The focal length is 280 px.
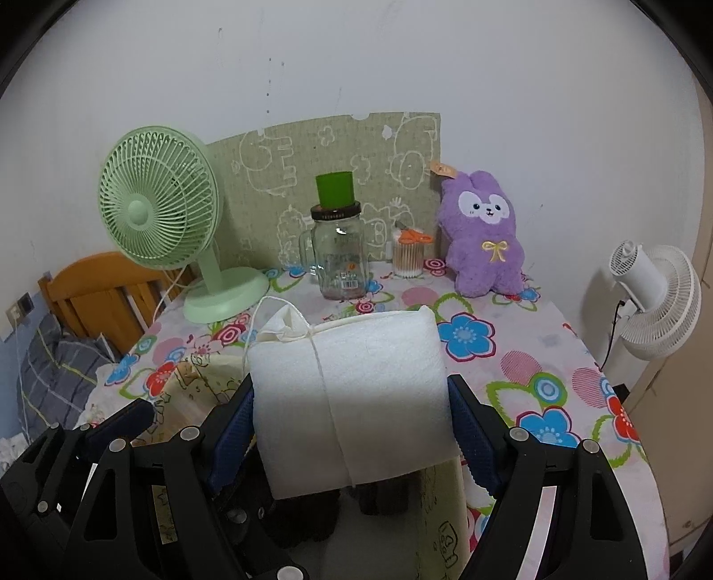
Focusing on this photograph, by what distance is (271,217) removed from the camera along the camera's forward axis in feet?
1.62

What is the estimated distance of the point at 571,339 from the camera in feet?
0.93

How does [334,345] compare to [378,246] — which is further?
[378,246]

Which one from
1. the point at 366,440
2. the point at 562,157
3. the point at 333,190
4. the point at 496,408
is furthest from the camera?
the point at 562,157

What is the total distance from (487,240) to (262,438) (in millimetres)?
388

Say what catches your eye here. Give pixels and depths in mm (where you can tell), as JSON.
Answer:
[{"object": "purple plush animal", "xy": [483, 241], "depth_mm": 367}, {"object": "white felt roll", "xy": [356, 393], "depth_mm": 95}, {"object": "white fan", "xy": [655, 299]}, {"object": "glass mug jar", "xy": [338, 258]}, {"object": "green fan", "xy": [156, 209], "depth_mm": 258}]

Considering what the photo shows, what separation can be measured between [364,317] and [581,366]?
0.31m

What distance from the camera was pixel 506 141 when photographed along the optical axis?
0.38 m

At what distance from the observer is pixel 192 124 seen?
0.38 meters

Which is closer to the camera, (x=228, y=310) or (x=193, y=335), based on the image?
(x=193, y=335)

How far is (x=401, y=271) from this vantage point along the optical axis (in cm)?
45.8

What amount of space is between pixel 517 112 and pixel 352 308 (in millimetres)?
473

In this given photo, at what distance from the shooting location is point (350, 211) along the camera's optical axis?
1.151 feet

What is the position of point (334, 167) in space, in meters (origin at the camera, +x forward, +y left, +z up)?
(0.440, 0.035, 0.243)

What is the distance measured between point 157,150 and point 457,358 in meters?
0.43

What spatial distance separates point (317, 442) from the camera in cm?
8.8

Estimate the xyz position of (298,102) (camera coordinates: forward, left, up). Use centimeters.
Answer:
(37.2, 9.7, 34.9)

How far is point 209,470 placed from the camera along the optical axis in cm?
5.9
